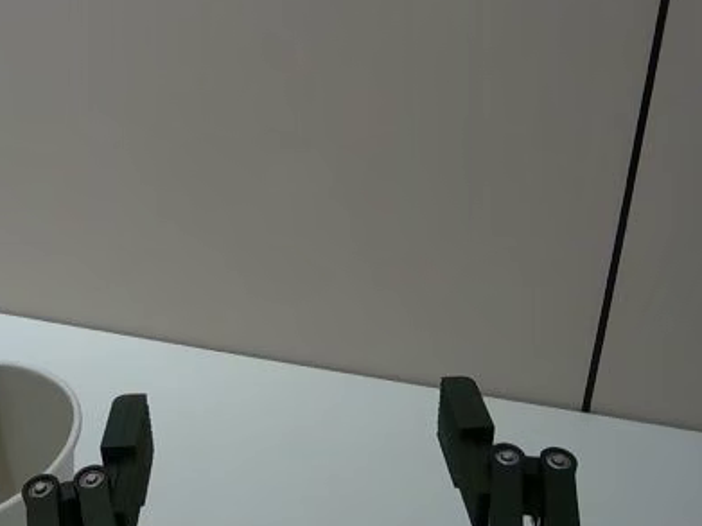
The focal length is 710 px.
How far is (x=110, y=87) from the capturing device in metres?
0.409

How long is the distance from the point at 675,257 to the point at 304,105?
0.701 ft

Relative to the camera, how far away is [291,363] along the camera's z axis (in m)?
0.472

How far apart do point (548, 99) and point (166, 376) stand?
0.284 metres

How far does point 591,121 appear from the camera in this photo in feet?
1.198

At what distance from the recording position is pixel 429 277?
423mm

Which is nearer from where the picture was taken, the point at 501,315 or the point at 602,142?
the point at 602,142

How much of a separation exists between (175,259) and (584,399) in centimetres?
26.5

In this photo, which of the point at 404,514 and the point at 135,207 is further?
the point at 135,207

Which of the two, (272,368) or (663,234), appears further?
(272,368)

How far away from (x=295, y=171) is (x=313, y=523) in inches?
7.48

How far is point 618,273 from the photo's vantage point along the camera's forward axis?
400mm

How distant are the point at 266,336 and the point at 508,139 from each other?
7.88 inches

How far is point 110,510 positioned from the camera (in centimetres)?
13.5

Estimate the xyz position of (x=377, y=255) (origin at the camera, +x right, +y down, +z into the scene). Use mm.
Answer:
(15, -5, 423)

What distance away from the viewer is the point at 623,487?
40.3 centimetres

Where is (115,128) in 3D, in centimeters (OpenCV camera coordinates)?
(-14.6, -8.3, 42.1)

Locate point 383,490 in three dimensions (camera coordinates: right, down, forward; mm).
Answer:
(16, 121, 391)

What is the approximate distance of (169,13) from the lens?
0.382 metres

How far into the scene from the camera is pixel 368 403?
1.452 feet

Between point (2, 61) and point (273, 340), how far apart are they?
24.9 centimetres
